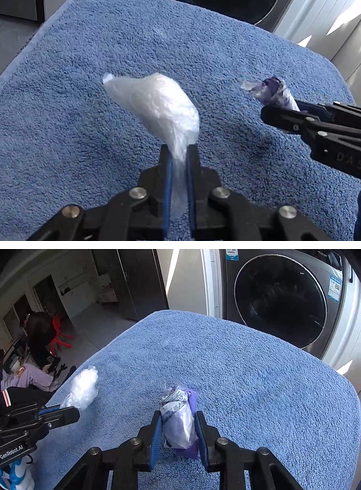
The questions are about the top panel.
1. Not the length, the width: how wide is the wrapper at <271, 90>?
about 26 mm
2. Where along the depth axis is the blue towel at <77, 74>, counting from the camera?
about 208 mm
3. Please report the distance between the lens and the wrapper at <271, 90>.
about 185 mm
